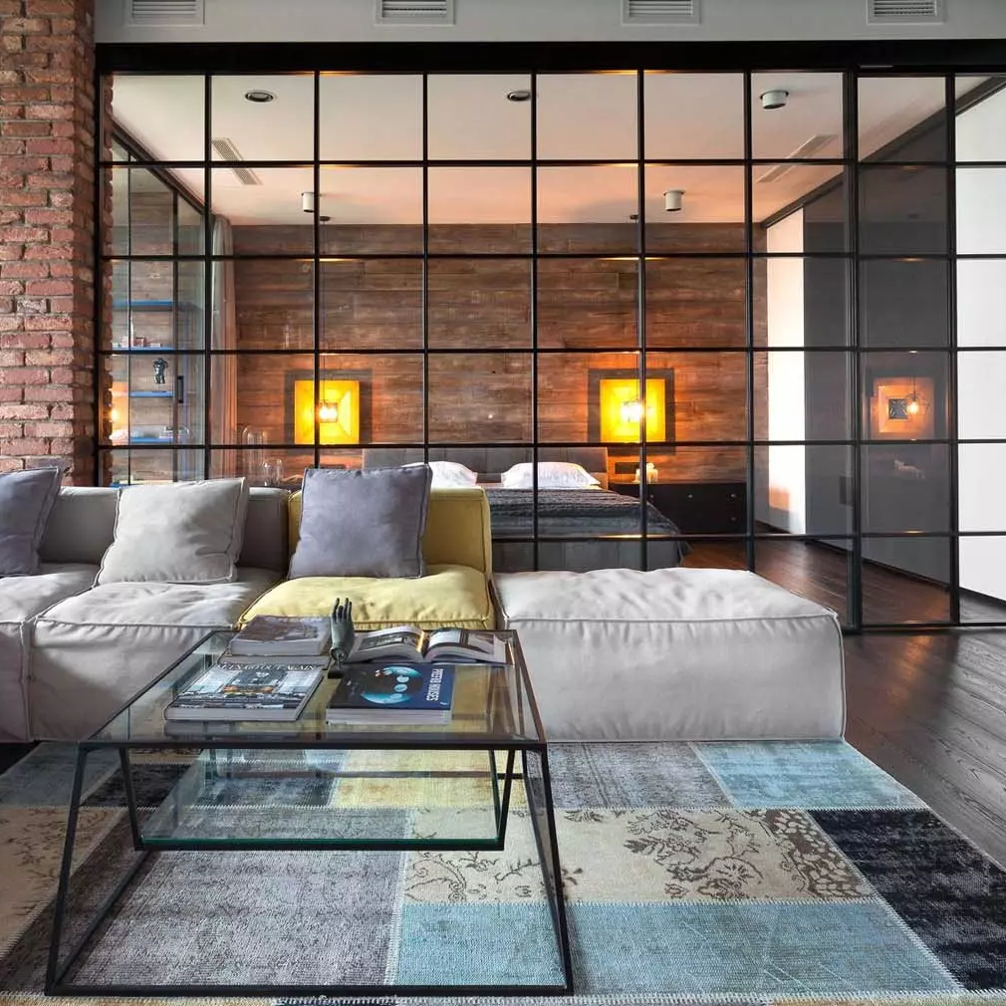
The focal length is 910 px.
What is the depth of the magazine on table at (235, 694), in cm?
175.8
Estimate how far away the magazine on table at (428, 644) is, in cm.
205.3
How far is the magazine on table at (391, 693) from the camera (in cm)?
171.9
